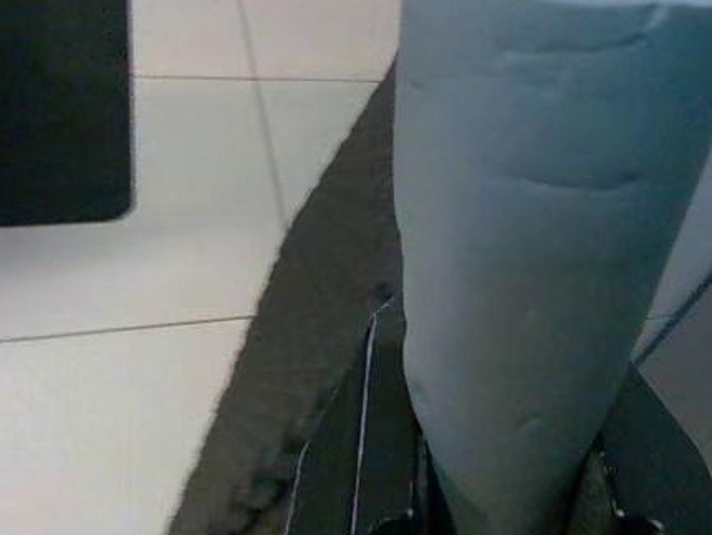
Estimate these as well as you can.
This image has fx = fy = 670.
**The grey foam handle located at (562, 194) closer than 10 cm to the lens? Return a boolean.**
True

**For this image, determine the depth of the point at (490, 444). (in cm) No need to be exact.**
6 cm.

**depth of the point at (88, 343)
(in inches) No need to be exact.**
37 in.

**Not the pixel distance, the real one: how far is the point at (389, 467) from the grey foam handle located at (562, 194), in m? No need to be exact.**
0.03 m.

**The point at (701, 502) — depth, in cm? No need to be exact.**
6 cm.

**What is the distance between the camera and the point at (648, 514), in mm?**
63 mm.

